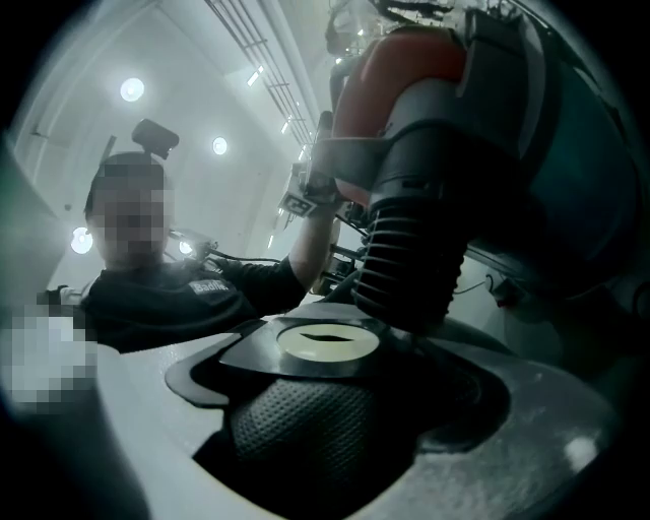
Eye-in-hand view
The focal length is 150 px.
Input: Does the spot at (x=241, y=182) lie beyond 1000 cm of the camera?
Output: no
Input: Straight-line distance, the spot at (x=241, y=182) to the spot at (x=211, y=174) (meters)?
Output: The direct distance between the spot at (x=241, y=182) and the spot at (x=211, y=174) works out to 1.346 m.
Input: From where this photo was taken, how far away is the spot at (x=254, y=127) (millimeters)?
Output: The camera is separated from the spot at (x=254, y=127) by 4322 mm.
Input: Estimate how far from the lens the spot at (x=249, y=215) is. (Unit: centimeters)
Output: The depth of the spot at (x=249, y=215) is 661.1 cm.
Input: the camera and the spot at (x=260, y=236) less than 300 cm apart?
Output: no
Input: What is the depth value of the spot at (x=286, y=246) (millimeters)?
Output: The depth of the spot at (x=286, y=246) is 4039 mm.
